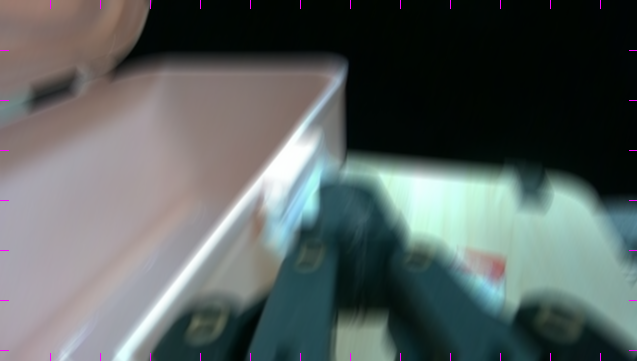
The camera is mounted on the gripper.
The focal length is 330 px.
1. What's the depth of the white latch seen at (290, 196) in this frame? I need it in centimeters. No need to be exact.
8 cm.
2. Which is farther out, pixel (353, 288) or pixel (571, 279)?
Pixel (571, 279).
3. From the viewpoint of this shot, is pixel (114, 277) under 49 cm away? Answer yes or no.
Yes.
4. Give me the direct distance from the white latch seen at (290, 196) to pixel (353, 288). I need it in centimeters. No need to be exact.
3 cm.
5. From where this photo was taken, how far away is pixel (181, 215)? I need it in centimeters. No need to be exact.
28 cm.
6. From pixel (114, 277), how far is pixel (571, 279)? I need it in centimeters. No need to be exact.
31 cm.
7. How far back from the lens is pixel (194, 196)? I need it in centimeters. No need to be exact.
28 cm.
